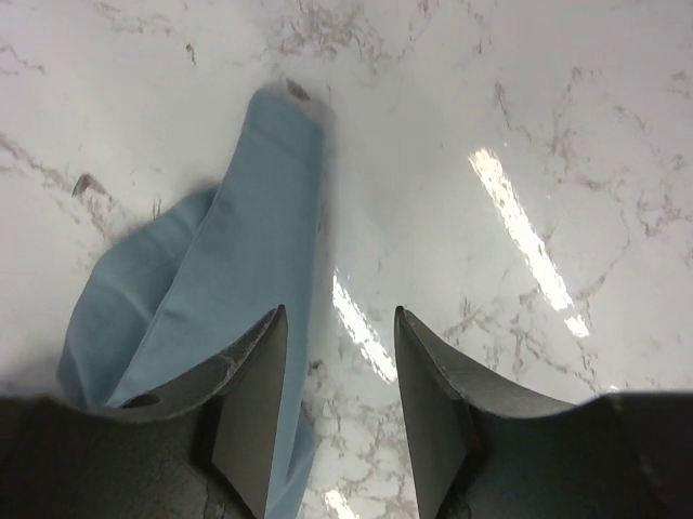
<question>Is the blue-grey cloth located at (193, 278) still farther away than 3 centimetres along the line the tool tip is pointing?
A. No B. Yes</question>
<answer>B.</answer>
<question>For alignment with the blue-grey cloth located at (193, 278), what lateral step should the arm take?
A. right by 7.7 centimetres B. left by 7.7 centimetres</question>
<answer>B.</answer>
